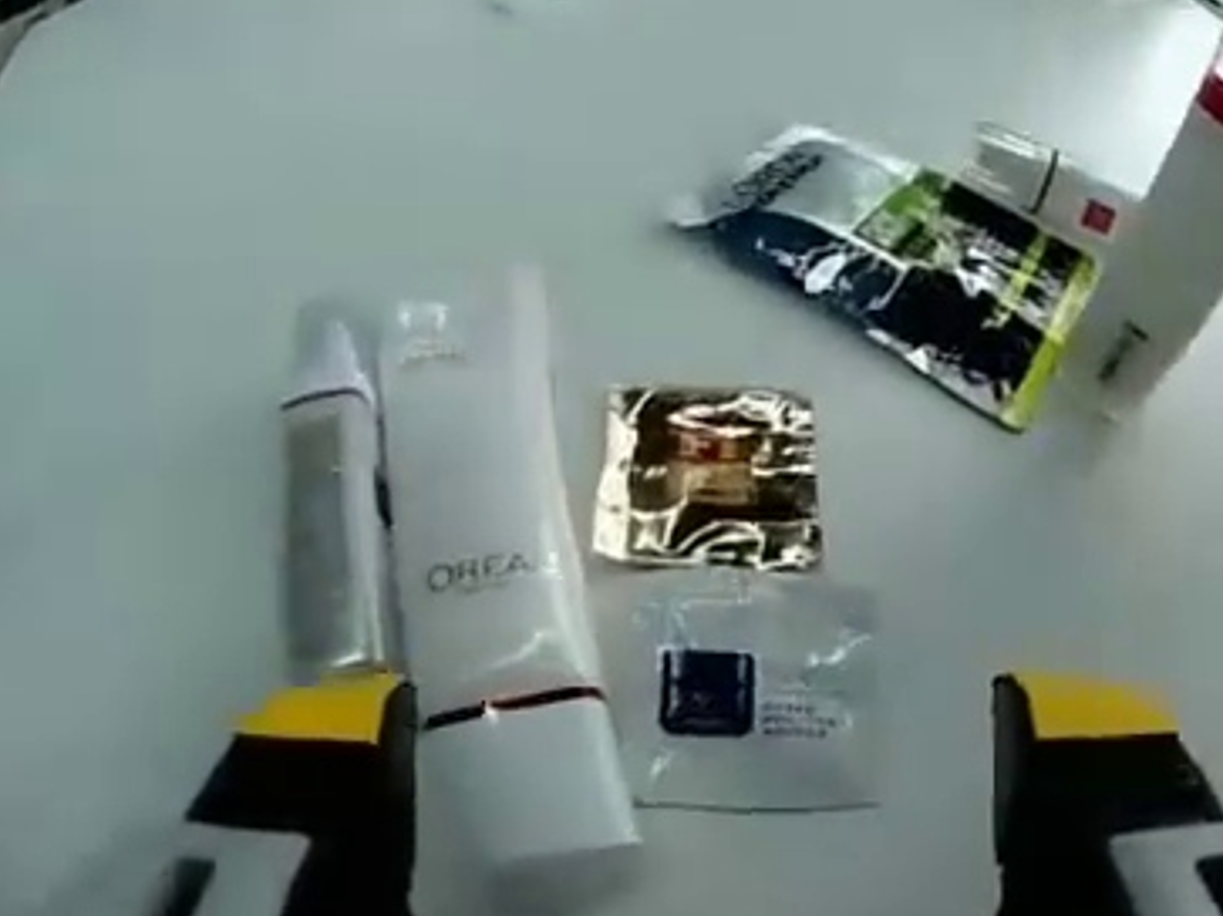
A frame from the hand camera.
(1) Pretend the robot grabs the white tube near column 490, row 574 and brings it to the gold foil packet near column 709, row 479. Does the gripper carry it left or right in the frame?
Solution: right
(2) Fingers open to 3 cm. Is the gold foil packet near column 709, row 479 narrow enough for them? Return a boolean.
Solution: False
